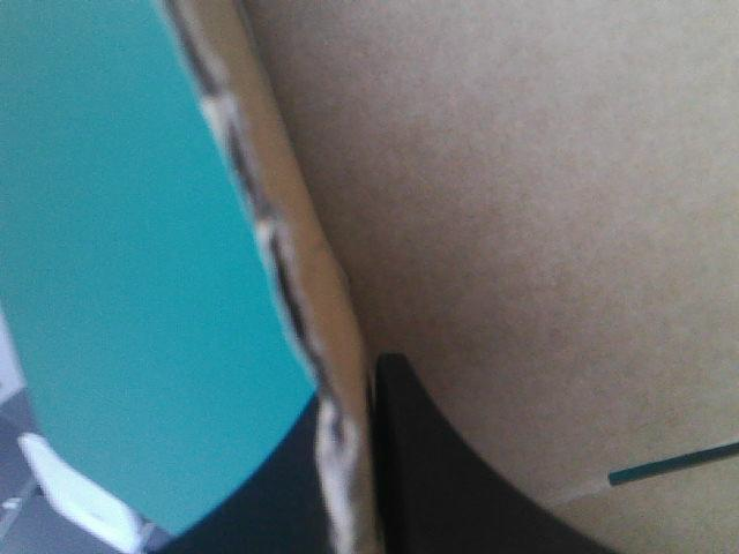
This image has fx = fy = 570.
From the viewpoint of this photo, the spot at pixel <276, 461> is 7.9 cm away.
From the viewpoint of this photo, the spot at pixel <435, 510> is 6.6 cm away.
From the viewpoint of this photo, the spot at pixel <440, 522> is 6.3 cm away.
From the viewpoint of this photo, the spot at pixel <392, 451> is 8.6 cm away.
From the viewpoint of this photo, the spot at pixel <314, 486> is 7.2 cm away.
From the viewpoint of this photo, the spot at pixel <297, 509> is 6.7 cm away.
